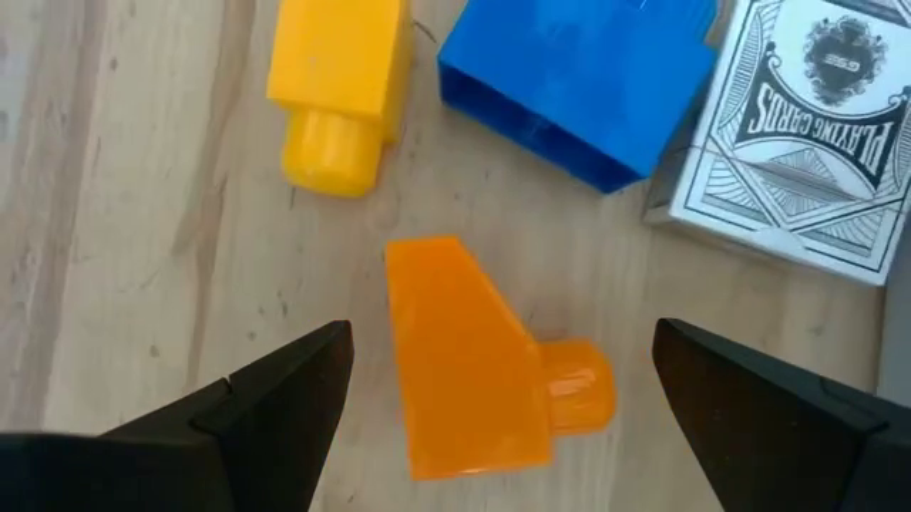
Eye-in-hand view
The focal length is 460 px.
### How big is the gap between the gripper tips and the blue brick near [578, 71]? Tell me briefly.
Approximately 2.8 in.

### Relative to the claw's center line in the wrist camera, how far up or down is the printed white packet? Tell me briefly.
Roughly 1.8 in up.

### remaining end effector advance to the printed white packet? Tell me briefly.
1.6 in along the approach axis.

### Relative move from jaws to the yellow brick near [342, 86]? Reply in plain English.
1.6 in to the left, 2.2 in up and 1.2 in forward, relative to the hand.

### so is the printed white packet left of the tool tip or what
No.

### Please tell me the depth of the orange brick near [463, 354] as seen from the camera. Tell me briefly.
Approximately 4.3 in.

### how far should the hand go to the side and up or down to be in front of the orange brick near [463, 354]
Answer in a sentence.
That's 0.4 in to the left and 0.2 in down.

